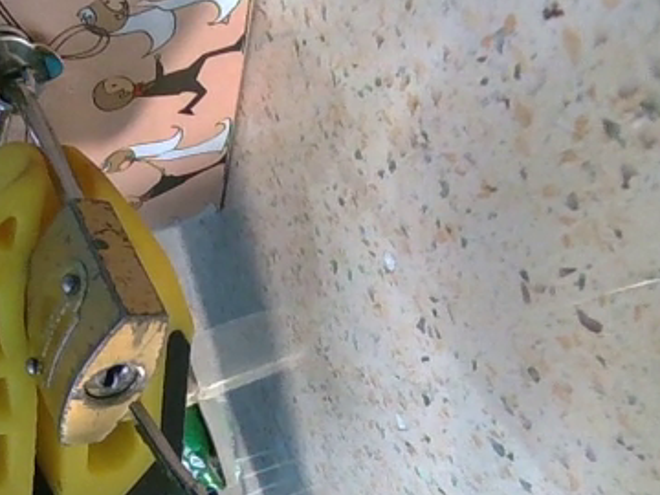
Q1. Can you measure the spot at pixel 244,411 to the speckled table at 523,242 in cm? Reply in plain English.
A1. Around 26.8 centimetres.

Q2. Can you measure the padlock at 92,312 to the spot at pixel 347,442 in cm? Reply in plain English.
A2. Around 12.0 centimetres.

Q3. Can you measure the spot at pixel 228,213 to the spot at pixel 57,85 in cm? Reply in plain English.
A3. Around 10.1 centimetres.

